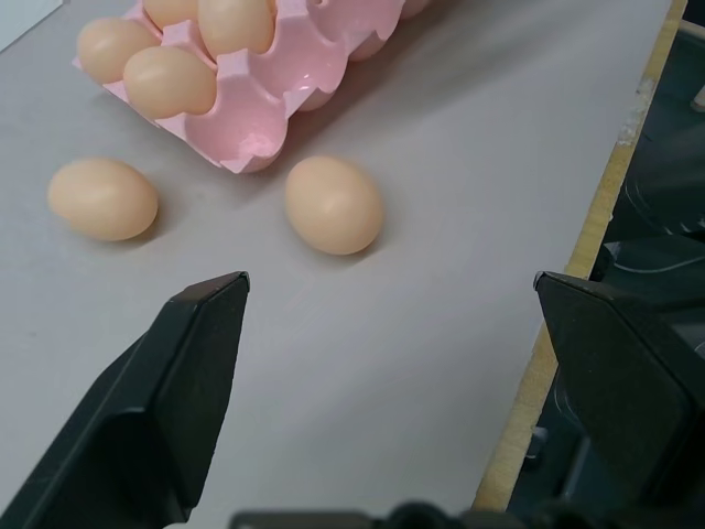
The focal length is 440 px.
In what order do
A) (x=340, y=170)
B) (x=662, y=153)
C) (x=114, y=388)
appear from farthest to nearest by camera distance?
(x=662, y=153) → (x=340, y=170) → (x=114, y=388)

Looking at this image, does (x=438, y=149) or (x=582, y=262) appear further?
(x=438, y=149)

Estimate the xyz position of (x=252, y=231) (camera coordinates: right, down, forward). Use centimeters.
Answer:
(-4.7, -1.6, 20.8)

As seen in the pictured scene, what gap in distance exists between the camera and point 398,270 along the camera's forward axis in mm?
193

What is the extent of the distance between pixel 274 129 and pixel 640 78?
0.20 metres

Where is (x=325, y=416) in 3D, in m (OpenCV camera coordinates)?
(-0.010, 0.058, 0.168)

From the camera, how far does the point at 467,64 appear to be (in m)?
0.24

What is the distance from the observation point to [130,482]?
0.201 ft

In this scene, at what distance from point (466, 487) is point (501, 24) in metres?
0.25

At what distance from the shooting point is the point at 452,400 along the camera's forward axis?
0.17 meters

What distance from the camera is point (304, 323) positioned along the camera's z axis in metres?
0.18

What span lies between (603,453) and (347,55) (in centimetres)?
19.6

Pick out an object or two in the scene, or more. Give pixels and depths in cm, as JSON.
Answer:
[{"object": "egg carton", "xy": [258, 105], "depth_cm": 21.9}]

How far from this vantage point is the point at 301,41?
0.23 meters

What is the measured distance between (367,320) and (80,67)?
0.20 metres

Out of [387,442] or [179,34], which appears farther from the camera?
[179,34]

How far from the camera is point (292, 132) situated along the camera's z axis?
0.23 meters

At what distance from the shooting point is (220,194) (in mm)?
221
